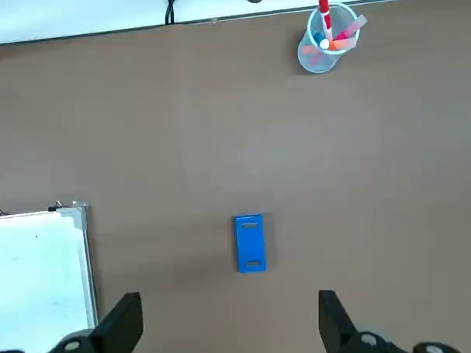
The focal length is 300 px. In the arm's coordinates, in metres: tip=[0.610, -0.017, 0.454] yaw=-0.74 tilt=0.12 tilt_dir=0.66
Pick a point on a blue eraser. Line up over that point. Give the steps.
Blue eraser: at (249, 225)
Going straight down, the gripper lands at: (241, 218)
Error right in the image: about 0.016 m
Error up in the image: about -0.014 m
Image right, in the arm's axes = (cos(yaw), sin(yaw)) = (cos(-0.74), sin(-0.74)) = (0.738, -0.674)
Image up, in the arm's axes = (-sin(yaw), cos(yaw)) = (0.674, 0.738)
Move = error right * image right + error up * image up = 0.016 * (0.738, -0.674) + (-0.014) * (0.674, 0.738) = (0.002, -0.021) m
Goal = tip + move = (0.610, -0.017) + (0.002, -0.021) = (0.612, -0.038) m
Length of the move = sqrt(0.002^2 + (-0.021)^2) = 0.021 m
Lined up to begin with (within 0.02 m)? 0.021 >= 0.02, so no
